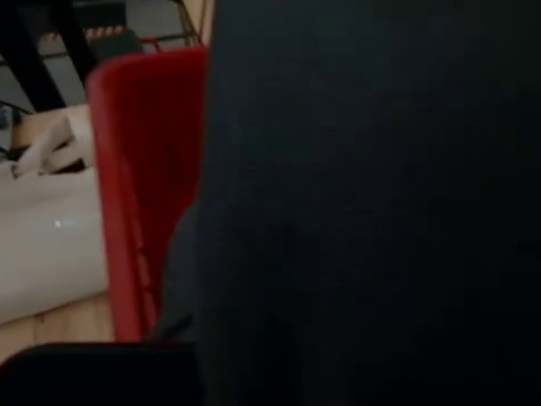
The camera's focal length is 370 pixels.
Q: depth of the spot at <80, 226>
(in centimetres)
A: 51.9 cm, roughly.
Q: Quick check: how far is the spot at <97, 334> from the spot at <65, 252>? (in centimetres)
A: I get 12.0 cm.
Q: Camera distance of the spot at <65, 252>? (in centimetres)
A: Looks like 49.4 cm.
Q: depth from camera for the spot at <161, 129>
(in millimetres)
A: Around 448 mm.
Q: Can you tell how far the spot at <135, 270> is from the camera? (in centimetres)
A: Around 25.6 cm.
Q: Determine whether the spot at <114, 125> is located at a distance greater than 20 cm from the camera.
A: yes
